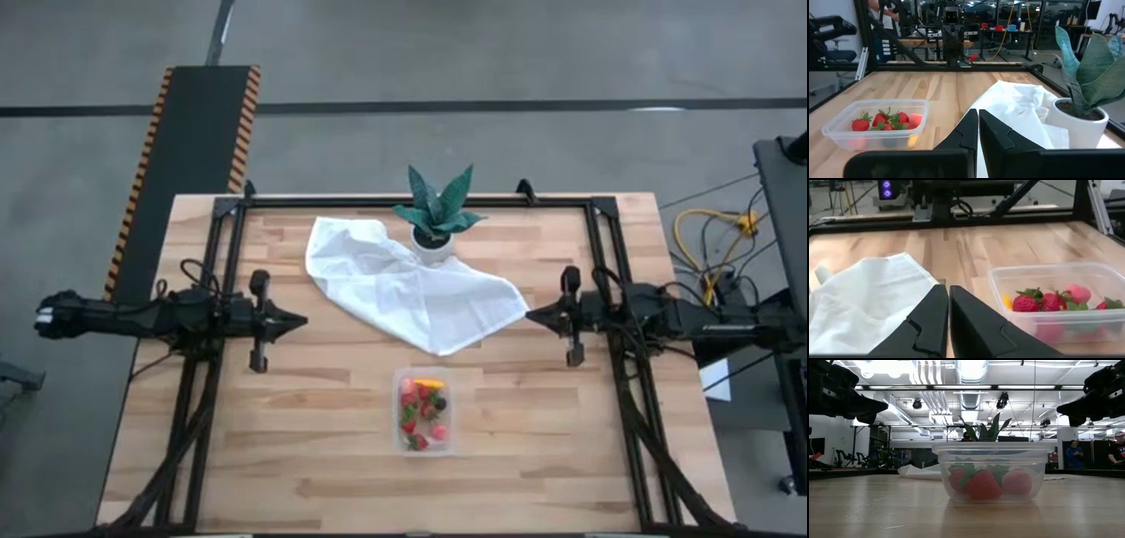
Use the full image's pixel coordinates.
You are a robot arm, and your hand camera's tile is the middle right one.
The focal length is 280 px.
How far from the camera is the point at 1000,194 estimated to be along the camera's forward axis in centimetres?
100.8

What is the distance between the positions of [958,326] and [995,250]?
0.526 m

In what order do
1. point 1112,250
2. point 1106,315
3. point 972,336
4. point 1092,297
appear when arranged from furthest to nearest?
point 1112,250
point 1092,297
point 1106,315
point 972,336

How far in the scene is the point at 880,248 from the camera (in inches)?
24.44

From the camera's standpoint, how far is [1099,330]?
0.357 metres

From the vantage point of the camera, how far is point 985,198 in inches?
39.95

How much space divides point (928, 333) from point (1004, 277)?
14.65 inches

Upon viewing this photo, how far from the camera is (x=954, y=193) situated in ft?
2.397

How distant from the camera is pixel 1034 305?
0.384m

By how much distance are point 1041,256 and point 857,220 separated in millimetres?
501

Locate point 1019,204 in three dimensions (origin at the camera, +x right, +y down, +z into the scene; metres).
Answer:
(0.154, -0.195, 0.860)

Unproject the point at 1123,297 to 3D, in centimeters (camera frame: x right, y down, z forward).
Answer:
(19.7, 3.5, 39.6)

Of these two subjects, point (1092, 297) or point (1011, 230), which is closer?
point (1092, 297)

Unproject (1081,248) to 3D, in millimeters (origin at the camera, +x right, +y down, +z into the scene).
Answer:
(229, -44, 613)

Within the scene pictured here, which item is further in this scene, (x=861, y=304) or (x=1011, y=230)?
(x=1011, y=230)

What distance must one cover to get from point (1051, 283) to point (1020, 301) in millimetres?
80

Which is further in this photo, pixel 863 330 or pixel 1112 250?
pixel 1112 250

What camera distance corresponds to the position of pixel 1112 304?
389mm

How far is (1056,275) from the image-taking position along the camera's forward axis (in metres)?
0.445

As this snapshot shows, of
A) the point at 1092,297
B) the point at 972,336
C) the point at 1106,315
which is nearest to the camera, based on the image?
the point at 972,336

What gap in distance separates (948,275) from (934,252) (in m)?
0.109

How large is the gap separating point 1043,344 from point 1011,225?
27.52 inches

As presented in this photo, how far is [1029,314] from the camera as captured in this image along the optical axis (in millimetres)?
341
